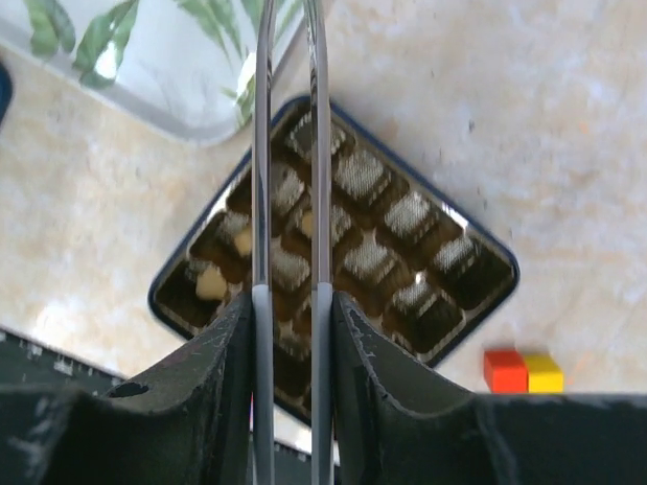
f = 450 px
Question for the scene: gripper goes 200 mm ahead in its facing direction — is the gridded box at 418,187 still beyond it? no
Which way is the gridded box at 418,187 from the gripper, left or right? right
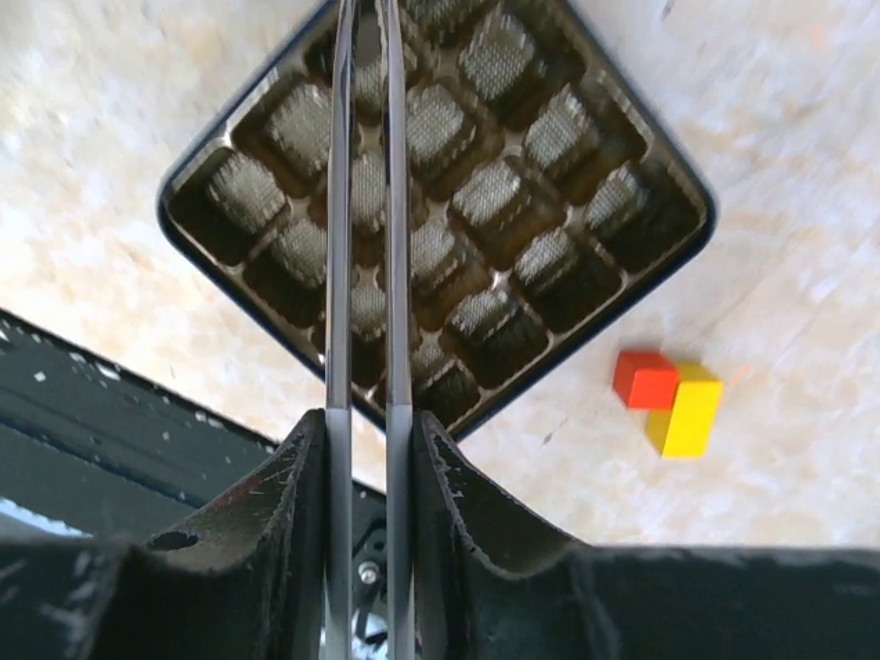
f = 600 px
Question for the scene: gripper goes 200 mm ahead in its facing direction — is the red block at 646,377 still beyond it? no
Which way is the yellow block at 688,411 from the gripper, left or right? right
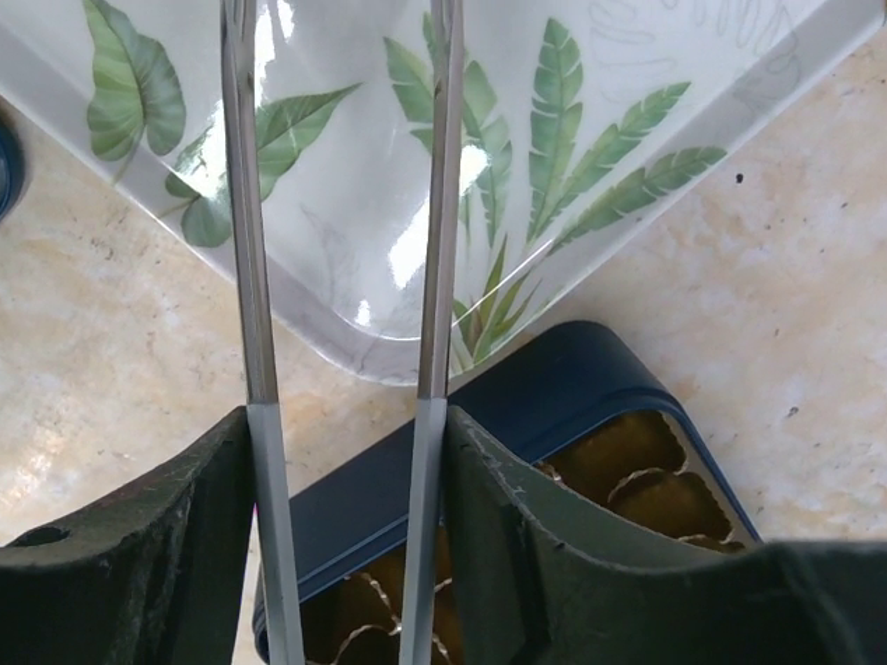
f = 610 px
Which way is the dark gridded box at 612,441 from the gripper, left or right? right
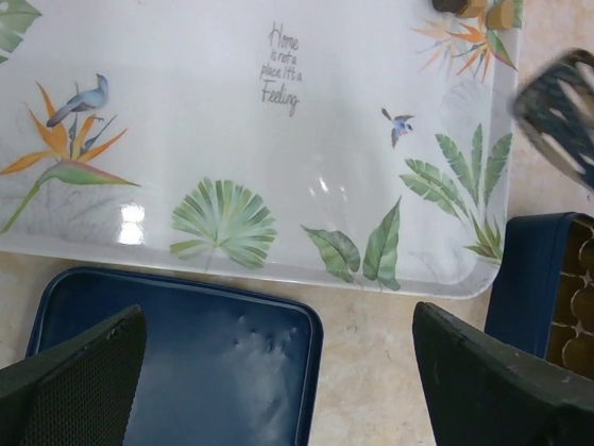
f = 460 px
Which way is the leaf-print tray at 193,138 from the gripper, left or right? left
